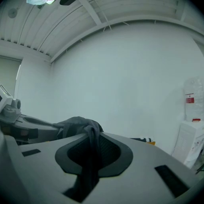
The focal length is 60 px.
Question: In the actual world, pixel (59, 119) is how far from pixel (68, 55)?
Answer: 66.2 inches

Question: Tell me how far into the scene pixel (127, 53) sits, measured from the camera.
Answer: 29.5 inches

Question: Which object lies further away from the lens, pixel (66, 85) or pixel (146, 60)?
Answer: Pixel (66, 85)

